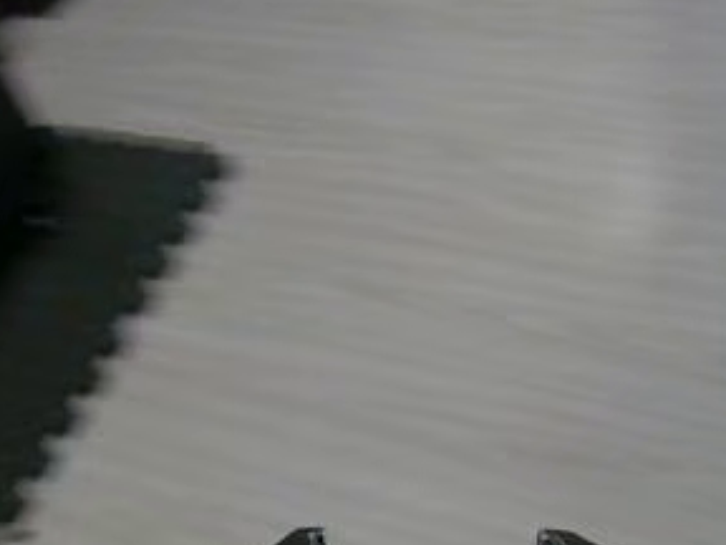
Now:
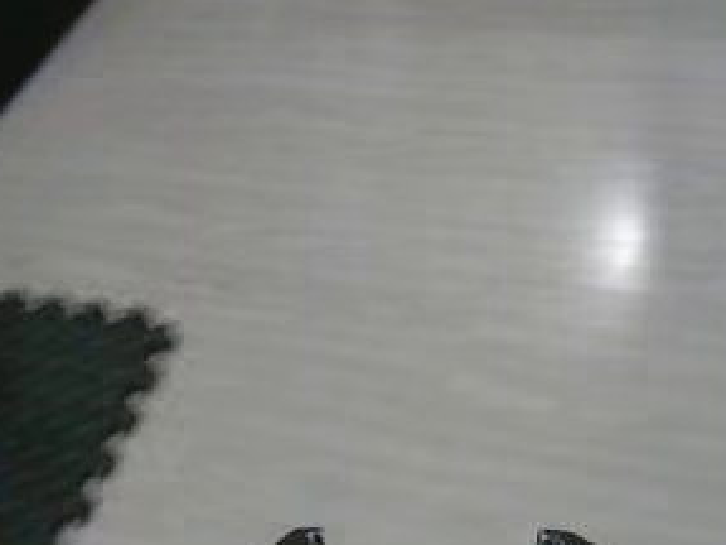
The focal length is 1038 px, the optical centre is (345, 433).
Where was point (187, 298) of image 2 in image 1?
[244, 138]
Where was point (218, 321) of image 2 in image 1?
[267, 155]
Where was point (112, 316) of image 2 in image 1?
[174, 151]
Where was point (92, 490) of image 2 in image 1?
[149, 286]
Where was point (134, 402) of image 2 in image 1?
[189, 218]
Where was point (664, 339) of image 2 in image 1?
[662, 169]
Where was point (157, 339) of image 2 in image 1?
[213, 168]
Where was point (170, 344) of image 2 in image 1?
[224, 173]
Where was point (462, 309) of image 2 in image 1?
[485, 145]
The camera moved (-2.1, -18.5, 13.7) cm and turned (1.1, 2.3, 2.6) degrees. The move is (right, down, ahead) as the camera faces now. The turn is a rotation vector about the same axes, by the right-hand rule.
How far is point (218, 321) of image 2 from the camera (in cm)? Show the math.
Match in image 1: (267, 155)
Lens distortion: small
With the camera's turn undone = (267, 155) rotated by (-1.1, -2.3, -2.6) degrees = (213, 180)
Shift in y = 180 - 321 = -141 px
Pixels from centre = 180 - 433 = -253 px
Depth = (focal length × move down - pixels from centre × move ahead) / shift = (1038 × (-18.5) - (-253) × 13.7) / (-141) = (-19203 - (-3466.1)) / (-141) = -15736.9 / (-141) = 111.6 cm
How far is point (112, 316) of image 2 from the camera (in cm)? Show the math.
Match in image 1: (174, 151)
Lens distortion: small
With the camera's turn undone = (174, 151) rotated by (-1.1, -2.3, -2.6) degrees = (120, 179)
Shift in y = 179 - 316 = -137 px
Pixels from centre = 179 - 433 = -254 px
Depth = (focal length × move down - pixels from centre × move ahead) / shift = (1038 × (-18.5) - (-254) × 13.7) / (-137) = (-19203 - (-3479.8)) / (-137) = -15723.2 / (-137) = 114.8 cm
